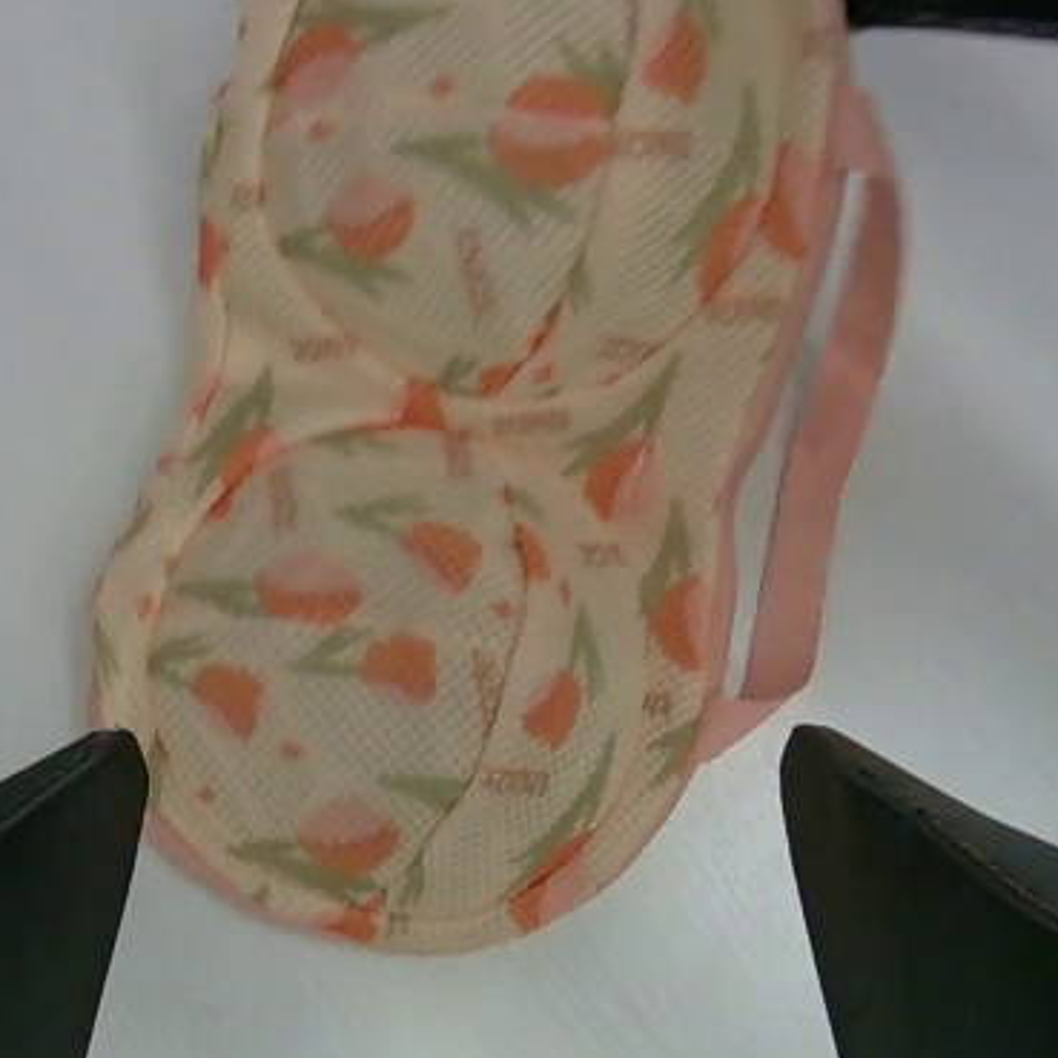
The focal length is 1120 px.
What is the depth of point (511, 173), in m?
0.285
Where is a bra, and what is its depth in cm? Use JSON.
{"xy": [523, 167], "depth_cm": 28.4}
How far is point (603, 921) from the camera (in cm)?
33.0
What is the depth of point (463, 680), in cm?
30.5
